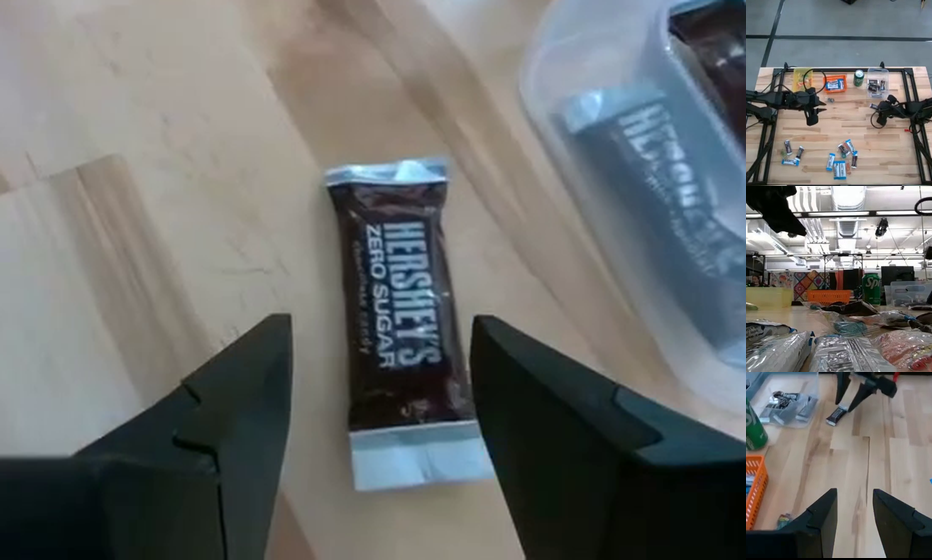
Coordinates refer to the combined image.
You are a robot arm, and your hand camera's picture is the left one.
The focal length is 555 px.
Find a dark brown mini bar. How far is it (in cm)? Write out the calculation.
Position in the image: (395, 332)
Endpoints: (393, 162), (423, 484)
Apparent size = √((423 - 393)² + (484 - 162)²) = 323 px
Real size ≈ 7.9 cm
Distance = focal length · real size / apparent size = 555 · 7.9 / 323 = 13.6 cm
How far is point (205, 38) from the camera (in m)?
0.16
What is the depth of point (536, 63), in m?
0.18
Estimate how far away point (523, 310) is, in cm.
14.5
